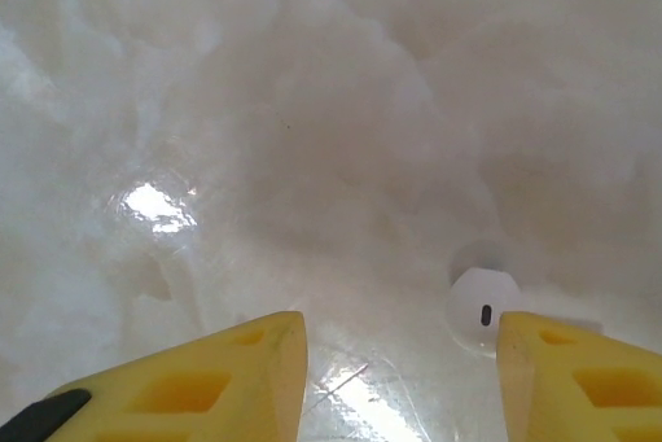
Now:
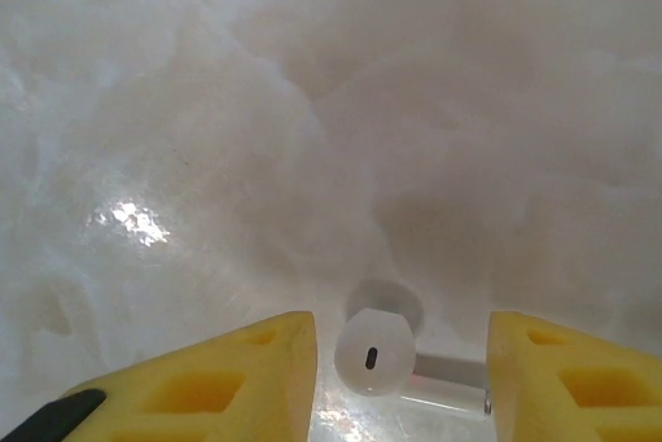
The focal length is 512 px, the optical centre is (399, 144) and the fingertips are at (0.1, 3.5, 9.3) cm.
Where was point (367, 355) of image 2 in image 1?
[481, 312]
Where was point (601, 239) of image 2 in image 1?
out of view
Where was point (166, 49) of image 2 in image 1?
[268, 11]
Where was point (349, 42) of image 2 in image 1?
[456, 1]
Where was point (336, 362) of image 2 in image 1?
[448, 320]
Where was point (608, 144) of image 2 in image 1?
out of view
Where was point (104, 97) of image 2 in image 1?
[204, 61]
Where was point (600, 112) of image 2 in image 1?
out of view
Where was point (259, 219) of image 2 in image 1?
[362, 182]
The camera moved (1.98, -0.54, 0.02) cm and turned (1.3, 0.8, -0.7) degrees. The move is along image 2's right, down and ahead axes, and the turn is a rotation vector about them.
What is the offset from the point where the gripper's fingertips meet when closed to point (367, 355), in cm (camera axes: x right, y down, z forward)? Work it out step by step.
In image 1: (481, 312)
Lens distortion: small
Corrected for the turn = (481, 312) rotated by (-1.3, -0.8, 0.7) degrees = (472, 326)
Disparity in x = 472 - 367 = 105 px
Pixels from centre = 472 - 399 = 73 px
Depth = (focal length * move right - pixels from centre * move ahead) / disparity = (512 * 1.98 - 73 * 0.02) / 105 = (1013.76 - 1.46) / 105 = 1012.3 / 105 = 9.6 cm
Right of the camera = (x - centre x) * depth / focal length = (367 - 399) * 9.6 / 512 = -0.6 cm
Down from the camera = (y - centre y) * depth / focal length = (355 - 144) * 9.6 / 512 = 4.0 cm
Offset = (right, down, depth) - fingertips = (-0.6, 4.0, 9.6) - (0.1, 3.5, 9.3) = (-0.7, 0.5, 0.3) cm
Between the fingers? yes
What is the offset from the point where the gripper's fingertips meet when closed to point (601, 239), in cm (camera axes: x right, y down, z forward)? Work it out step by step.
In image 1: out of view, so can't triangulate
Depth by eye: about 9.9 cm
Right of the camera = (x - centre x) * depth / focal length = (601 - 399) * 9.9 / 512 = 3.9 cm
Down from the camera = (y - centre y) * depth / focal length = (239 - 144) * 9.9 / 512 = 1.8 cm
Offset = (right, down, depth) - fingertips = (3.9, 1.8, 9.9) - (0.1, 3.5, 9.3) = (3.8, -1.7, 0.6) cm
Between the fingers? maybe
